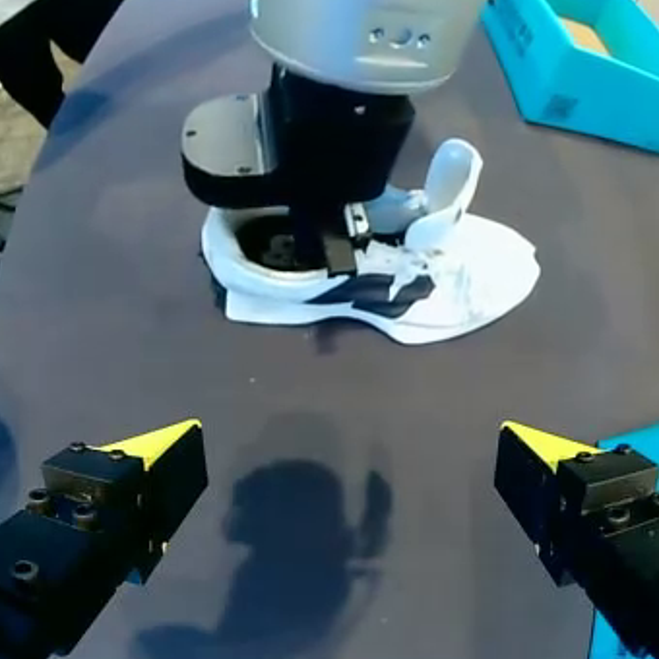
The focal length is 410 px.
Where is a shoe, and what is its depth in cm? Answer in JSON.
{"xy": [439, 283], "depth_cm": 32.8}
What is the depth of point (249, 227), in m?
0.33
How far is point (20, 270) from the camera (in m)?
0.34
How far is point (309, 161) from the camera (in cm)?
19.2
